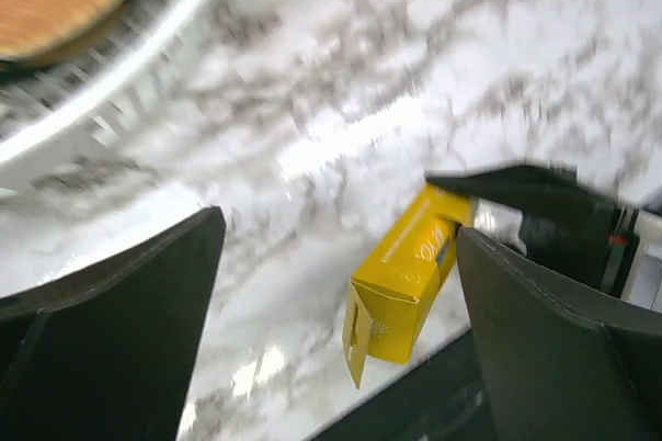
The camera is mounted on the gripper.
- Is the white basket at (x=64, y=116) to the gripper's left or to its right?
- Left.
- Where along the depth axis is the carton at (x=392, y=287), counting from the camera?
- 19.0 cm.
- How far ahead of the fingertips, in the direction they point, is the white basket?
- 9.4 cm.
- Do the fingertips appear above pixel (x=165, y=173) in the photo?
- No.
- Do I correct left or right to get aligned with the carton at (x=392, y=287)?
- Right.
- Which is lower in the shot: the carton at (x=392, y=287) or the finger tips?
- The carton at (x=392, y=287).
